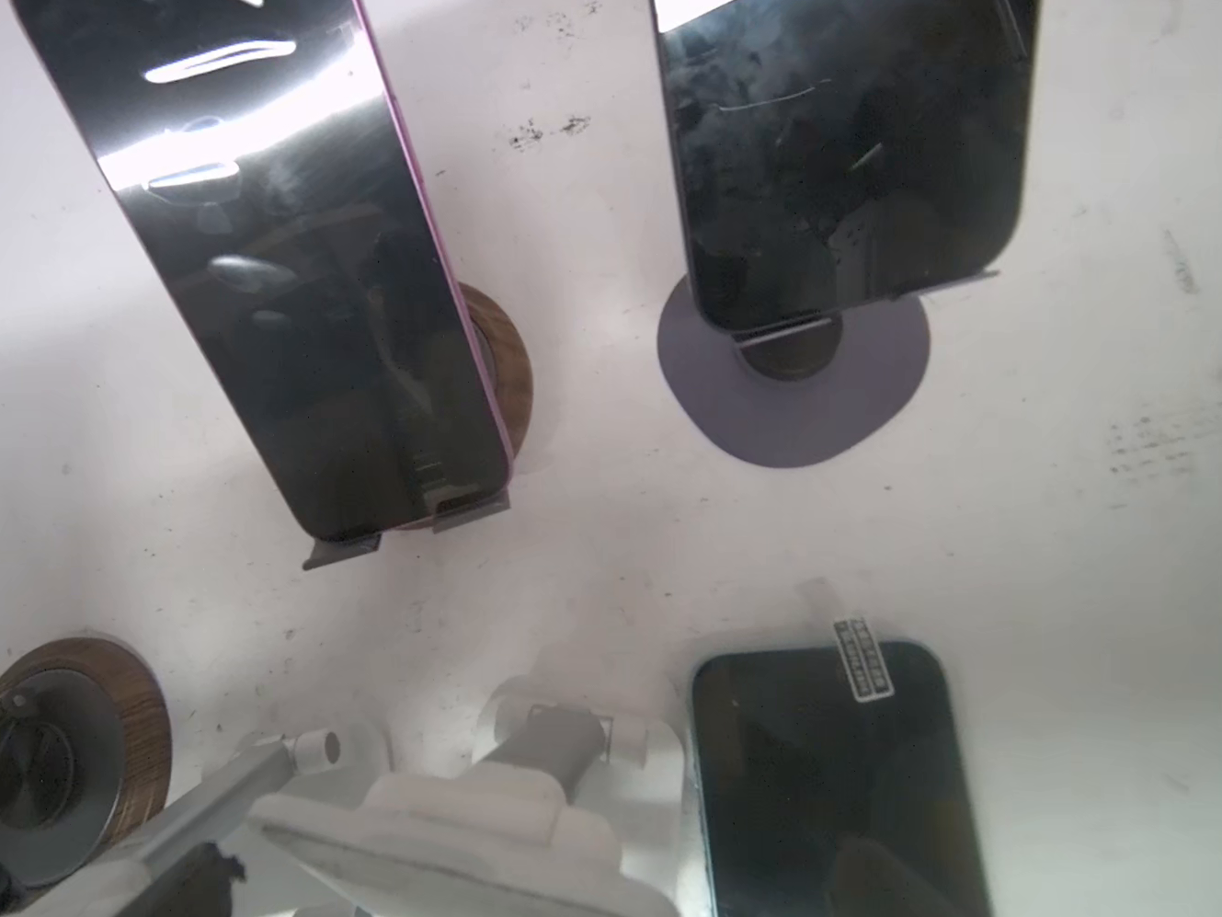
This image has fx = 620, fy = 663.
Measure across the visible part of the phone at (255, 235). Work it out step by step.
Real span ≈ 7.0 cm
Edge pixels: (157, 270), (418, 178)
Span in the image = √((418 - 157)² + (270 - 178)²) = 277 px
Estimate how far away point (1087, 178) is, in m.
0.20
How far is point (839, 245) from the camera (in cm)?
14.1
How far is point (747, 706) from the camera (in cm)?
18.3
